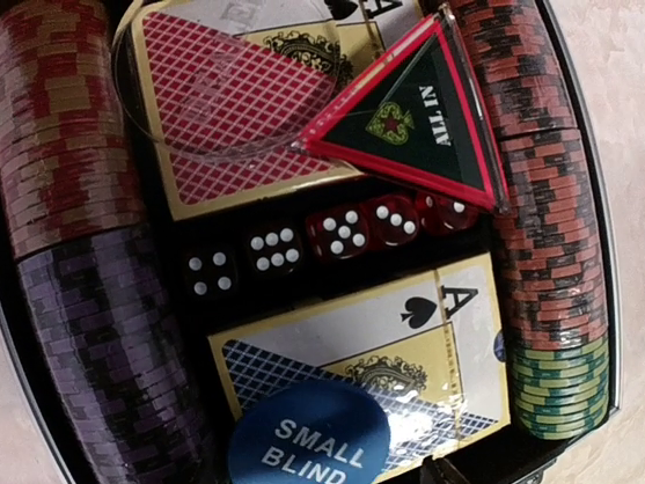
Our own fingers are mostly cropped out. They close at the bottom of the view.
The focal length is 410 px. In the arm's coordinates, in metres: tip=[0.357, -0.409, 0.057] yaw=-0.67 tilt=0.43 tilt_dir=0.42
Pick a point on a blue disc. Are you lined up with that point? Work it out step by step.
Blue disc: pixel (308, 451)
Spot straight below the gripper: (305, 454)
Offset right in the image ≈ 0.002 m
Offset up in the image ≈ 0.001 m
Image right, in the arm's axes = (cos(yaw), sin(yaw)) = (cos(-0.67), sin(-0.67)) = (0.784, -0.621)
Image up, in the arm's axes = (-sin(yaw), cos(yaw)) = (0.621, 0.784)
Move = offset right × image right + offset up × image up = 0.002 × (0.784, -0.621) + 0.001 × (0.621, 0.784) = (0.002, 0.000) m
Goal = tip + move = (0.357, -0.409) + (0.002, 0.000) = (0.359, -0.409) m
Distance to move = √(0.002² + 0.000²) = 0.002 m
Lined up (within 0.02 m)? 0.002 < 0.02, so yes
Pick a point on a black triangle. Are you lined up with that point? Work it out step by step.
Black triangle: pixel (409, 122)
Spot straight below the gripper: (305, 454)
Offset right in the image ≈ 0.033 m
Offset up in the image ≈ 0.094 m
Image right, in the arm's axes = (cos(yaw), sin(yaw)) = (cos(-0.67), sin(-0.67)) = (0.784, -0.621)
Image up, in the arm's axes = (-sin(yaw), cos(yaw)) = (0.621, 0.784)
Move = offset right × image right + offset up × image up = 0.033 × (0.784, -0.621) + 0.094 × (0.621, 0.784) = (0.084, 0.053) m
Goal = tip + move = (0.357, -0.409) + (0.084, 0.053) = (0.441, -0.356) m
Distance to move = √(0.084² + 0.053²) = 0.099 m
Lined up (within 0.02 m)? 0.099 ≥ 0.02, so no
